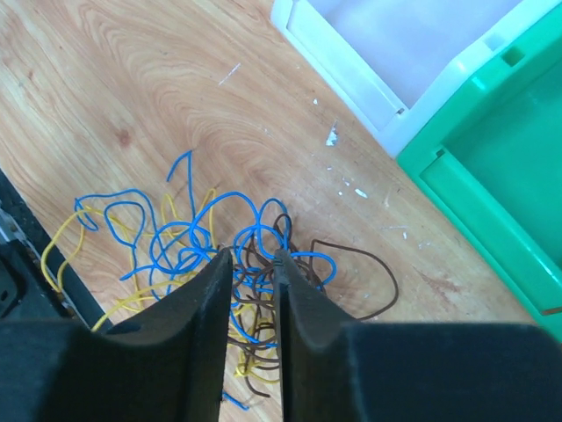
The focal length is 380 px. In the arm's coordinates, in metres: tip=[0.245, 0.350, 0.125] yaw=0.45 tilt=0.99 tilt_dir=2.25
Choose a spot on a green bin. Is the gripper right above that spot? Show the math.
Green bin: pixel (525, 157)
Where the gripper would land: (317, 251)
Offset right in the picture ≈ 0.124 m
Offset up in the picture ≈ 0.054 m
Picture right, in the arm's axes = (cos(yaw), sin(yaw)) = (cos(0.45), sin(0.45)) = (0.900, 0.435)
Picture up, in the arm's axes = (-sin(yaw), cos(yaw)) = (-0.435, 0.900)
Move = offset right × picture right + offset up × picture up = 0.124 × (0.900, 0.435) + 0.054 × (-0.435, 0.900) = (0.088, 0.103) m
New position = tip + move = (0.245, 0.350) + (0.088, 0.103) = (0.333, 0.453) m
Length of the move = √(0.088² + 0.103²) = 0.135 m
Lined up (within 0.02 m)? 0.135 ≥ 0.02, so no
